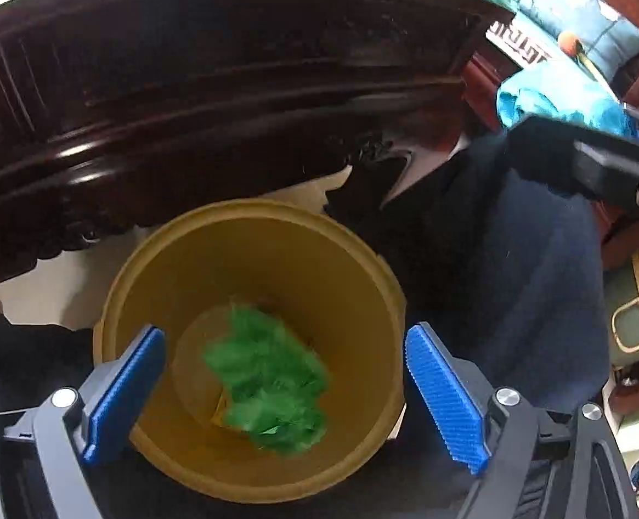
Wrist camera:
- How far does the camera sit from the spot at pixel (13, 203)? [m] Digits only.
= 0.187
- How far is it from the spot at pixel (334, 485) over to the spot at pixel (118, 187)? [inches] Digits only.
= 12.6
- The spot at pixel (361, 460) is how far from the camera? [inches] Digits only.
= 10.2
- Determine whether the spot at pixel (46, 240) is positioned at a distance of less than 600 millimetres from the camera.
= Yes
